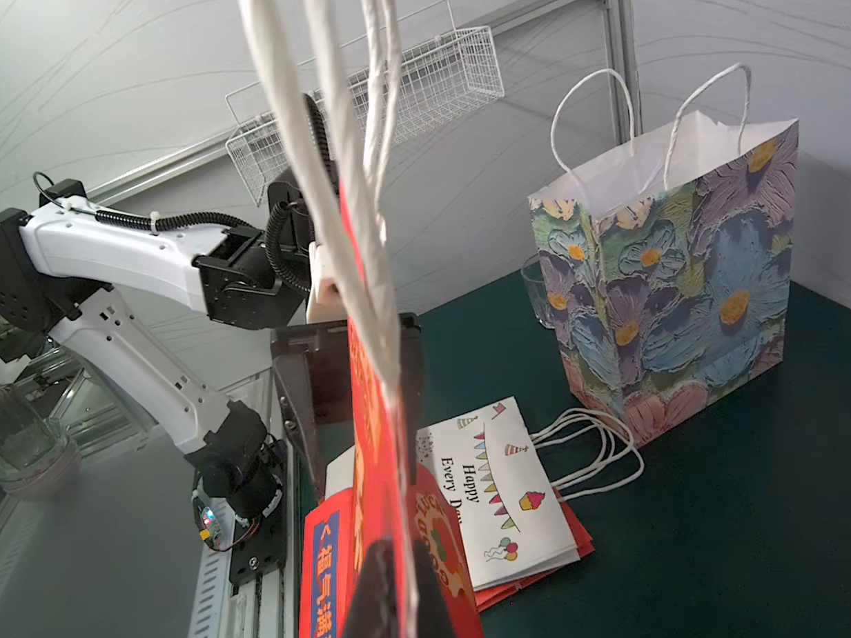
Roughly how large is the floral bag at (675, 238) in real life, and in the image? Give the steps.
Actual size ≈ 28.7 cm
Opposite edges: (629, 141), (744, 382)
Size in the image = √((744 - 629)² + (382 - 141)²) = 267 px
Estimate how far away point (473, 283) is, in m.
0.90
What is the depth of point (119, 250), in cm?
40.8
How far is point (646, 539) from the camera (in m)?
0.45
